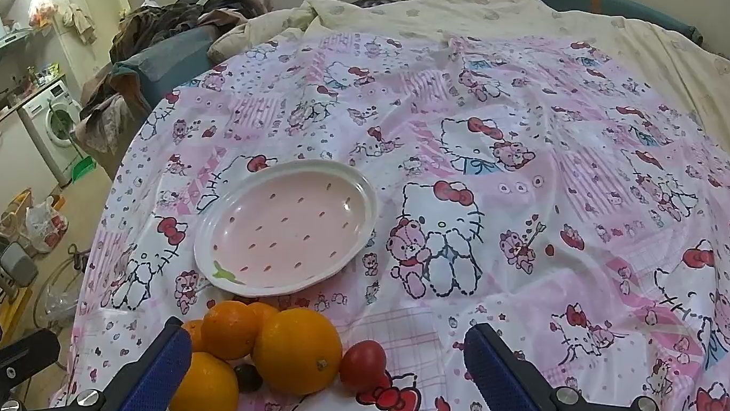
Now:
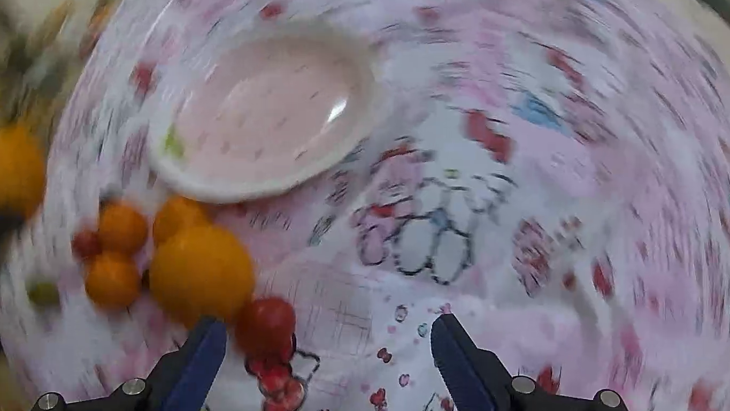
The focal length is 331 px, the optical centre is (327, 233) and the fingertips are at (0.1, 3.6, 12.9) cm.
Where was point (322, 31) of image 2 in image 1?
[309, 164]
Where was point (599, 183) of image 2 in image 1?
[538, 187]
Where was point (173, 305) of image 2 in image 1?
[288, 372]
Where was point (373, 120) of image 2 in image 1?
[374, 213]
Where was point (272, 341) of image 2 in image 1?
[373, 377]
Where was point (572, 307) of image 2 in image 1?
[561, 265]
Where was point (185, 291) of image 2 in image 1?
[299, 356]
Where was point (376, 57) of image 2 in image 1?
[358, 172]
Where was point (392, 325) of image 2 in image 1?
[451, 331]
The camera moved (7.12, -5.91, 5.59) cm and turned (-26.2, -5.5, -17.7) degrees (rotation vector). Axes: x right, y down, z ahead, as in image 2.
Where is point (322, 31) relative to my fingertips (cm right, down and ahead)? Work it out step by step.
Same point in image 1: (309, 164)
Lens distortion: large, but it mostly cancels out here
With the camera's turn undone = (309, 164) rotated by (26.2, 5.5, 17.7) degrees = (395, -21)
Parallax in x = 395 - 322 = 73 px
Pixels from centre = 395 - 327 = 68 px
Depth = (focal length * move right - pixels from centre * move ahead) / parallax = (331 * 7.12 - 68 * 5.59) / 73 = (2356.72 - 380.12) / 73 = 1976.6 / 73 = 27.1 cm
Right of the camera ~ -0.5 cm
Down from the camera ~ -19.1 cm
From the fingertips = (right, down, depth) - fingertips = (-0.5, -19.1, 27.1) - (0.1, 3.6, 12.9) = (-0.6, -22.7, 14.2) cm
Would closing now pinch that exact spot? no
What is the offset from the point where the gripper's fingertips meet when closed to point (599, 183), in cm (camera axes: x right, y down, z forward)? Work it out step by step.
Same point in image 1: (538, 187)
Lens distortion: too large to triangulate
Estimated depth ~ 18.7 cm
Right of the camera ~ 20.8 cm
Down from the camera ~ -3.9 cm
From the fingertips = (right, down, depth) - fingertips = (20.8, -3.9, 18.7) - (0.1, 3.6, 12.9) = (20.7, -7.5, 5.8) cm
Would closing now pinch that exact spot? no
